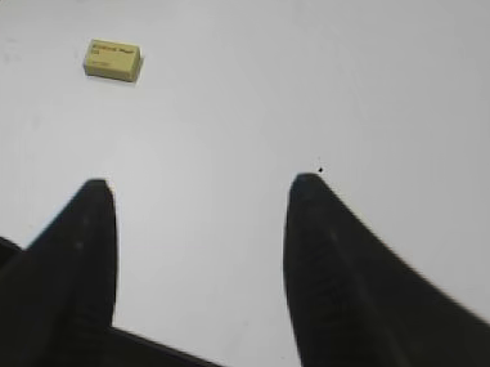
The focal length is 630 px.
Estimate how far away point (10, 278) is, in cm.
8.4
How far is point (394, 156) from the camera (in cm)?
34.9
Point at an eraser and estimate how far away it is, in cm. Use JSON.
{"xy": [111, 61], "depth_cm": 37.5}
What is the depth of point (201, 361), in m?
0.296
